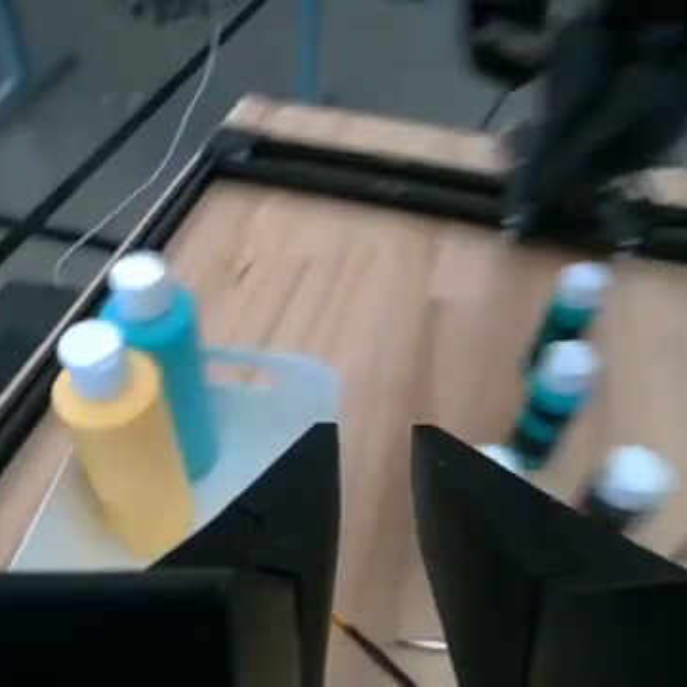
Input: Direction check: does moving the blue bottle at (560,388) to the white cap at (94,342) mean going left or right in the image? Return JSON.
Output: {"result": "left"}
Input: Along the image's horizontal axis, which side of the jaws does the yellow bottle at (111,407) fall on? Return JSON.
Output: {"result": "left"}
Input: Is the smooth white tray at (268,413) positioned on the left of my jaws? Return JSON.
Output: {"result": true}
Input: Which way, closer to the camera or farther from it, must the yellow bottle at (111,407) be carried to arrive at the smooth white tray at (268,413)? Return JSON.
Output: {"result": "farther"}
